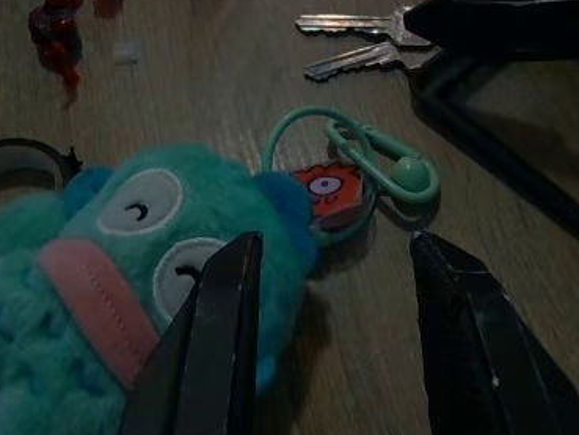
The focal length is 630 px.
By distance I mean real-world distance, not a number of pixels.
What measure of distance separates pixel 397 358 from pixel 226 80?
117mm

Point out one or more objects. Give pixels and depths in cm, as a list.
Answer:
- teal plush toy [104, 303]: 14.6 cm
- green clip [377, 154]: 21.0 cm

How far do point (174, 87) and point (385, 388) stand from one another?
0.129 m

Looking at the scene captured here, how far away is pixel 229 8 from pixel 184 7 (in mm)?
19

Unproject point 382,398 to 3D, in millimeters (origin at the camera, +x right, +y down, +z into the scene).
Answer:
(25, 49, 174)

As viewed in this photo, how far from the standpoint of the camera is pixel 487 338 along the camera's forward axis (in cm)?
8.3

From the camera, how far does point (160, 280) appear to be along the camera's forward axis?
150mm

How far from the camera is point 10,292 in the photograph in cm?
15.0

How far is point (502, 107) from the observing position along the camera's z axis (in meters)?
0.216

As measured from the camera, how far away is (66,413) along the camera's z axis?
141 mm

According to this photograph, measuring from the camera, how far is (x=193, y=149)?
173 millimetres

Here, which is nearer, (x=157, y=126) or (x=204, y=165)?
(x=204, y=165)

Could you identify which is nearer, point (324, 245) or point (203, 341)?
point (203, 341)

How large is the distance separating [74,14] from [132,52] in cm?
3.1

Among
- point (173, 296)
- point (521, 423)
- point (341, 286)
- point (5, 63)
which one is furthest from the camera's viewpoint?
point (5, 63)

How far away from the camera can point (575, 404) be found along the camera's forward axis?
2.95 inches

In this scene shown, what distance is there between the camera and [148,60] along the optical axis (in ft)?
0.782

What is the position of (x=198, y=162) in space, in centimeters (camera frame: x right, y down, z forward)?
(-2.4, -1.5, 16.9)
